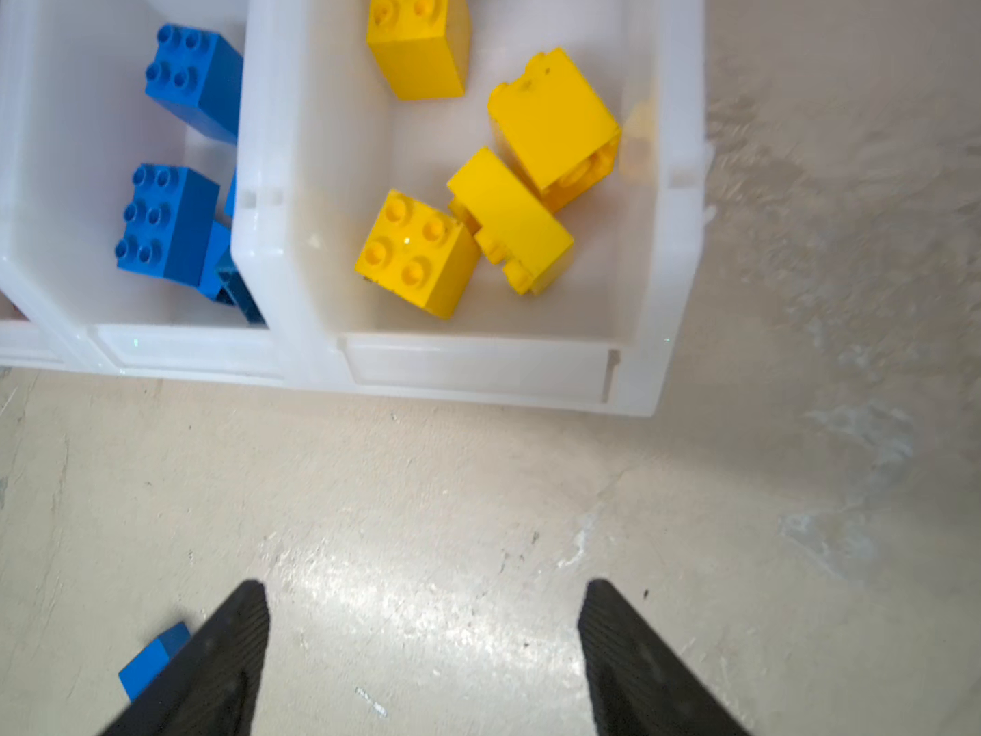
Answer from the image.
For avoiding the yellow brick at pixel column 552, row 123, which lateral direction is correct for the gripper?

left

Determine if the yellow brick at pixel column 552, row 123 sits right or left of the blue lego at pixel column 169, row 211 in the picture.

right

Looking at this image, is the blue lego at pixel column 169, row 211 placed to the right or the left of the yellow lego at pixel column 420, row 26?

left

To reach the blue lego at pixel column 169, row 211, which vertical direction in the picture must the yellow lego at pixel column 420, row 26 travel?

down

Does a forward translation of 30cm carry the gripper's fingertips past the point level with the blue lego at pixel column 169, row 211? True or false?

True

